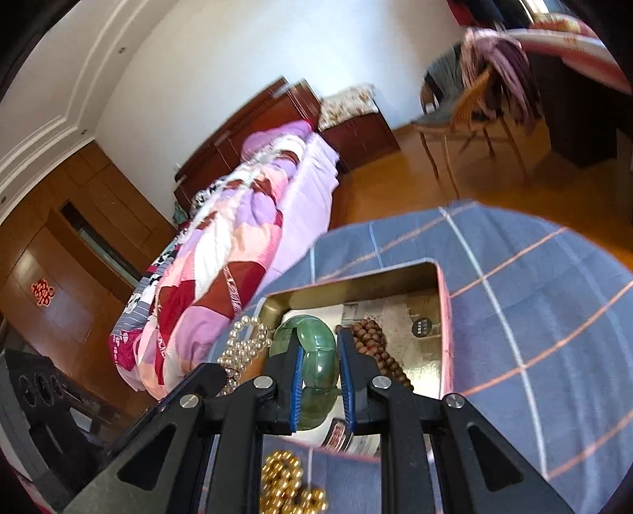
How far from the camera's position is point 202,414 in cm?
5.9

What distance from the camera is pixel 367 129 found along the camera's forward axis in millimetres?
1630

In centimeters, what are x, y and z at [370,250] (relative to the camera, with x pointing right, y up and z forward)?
(5.9, 2.6, 27.7)

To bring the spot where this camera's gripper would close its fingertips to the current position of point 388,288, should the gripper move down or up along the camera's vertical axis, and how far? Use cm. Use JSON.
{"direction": "up", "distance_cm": 2.2}

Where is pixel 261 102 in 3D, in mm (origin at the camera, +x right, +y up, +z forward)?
(-517, 1527, 1753)

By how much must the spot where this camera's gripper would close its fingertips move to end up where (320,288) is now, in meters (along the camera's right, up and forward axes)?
(0.000, 0.020, 0.111)

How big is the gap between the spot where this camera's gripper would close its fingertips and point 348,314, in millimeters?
119

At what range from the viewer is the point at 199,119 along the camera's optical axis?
6.501 feet

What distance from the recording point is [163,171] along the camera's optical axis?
8.093ft

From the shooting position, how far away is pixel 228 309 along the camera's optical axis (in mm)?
597

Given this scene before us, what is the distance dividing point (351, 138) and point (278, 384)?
6.516ft

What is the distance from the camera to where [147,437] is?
0.043 meters

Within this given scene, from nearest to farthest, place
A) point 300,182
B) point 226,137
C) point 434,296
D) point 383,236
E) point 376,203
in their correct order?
point 434,296 < point 383,236 < point 300,182 < point 376,203 < point 226,137

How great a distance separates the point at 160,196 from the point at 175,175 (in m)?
0.506

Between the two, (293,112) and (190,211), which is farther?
(190,211)

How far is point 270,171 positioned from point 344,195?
2.545 feet

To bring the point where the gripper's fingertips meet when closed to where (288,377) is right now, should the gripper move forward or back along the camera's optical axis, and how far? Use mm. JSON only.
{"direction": "back", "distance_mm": 50}

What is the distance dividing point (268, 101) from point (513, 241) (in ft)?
7.348

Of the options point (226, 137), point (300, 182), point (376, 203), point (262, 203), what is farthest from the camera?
point (226, 137)

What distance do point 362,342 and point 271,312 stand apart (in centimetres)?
12.6

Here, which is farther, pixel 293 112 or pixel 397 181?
pixel 293 112

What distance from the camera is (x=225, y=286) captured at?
0.627 metres

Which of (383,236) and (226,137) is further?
(226,137)

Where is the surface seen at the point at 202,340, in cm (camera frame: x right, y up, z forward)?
(-29.0, -16.9, 54.1)

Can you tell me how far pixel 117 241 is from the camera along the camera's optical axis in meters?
2.287

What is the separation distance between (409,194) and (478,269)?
128.6 cm

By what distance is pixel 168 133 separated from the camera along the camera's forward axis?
82.09 inches
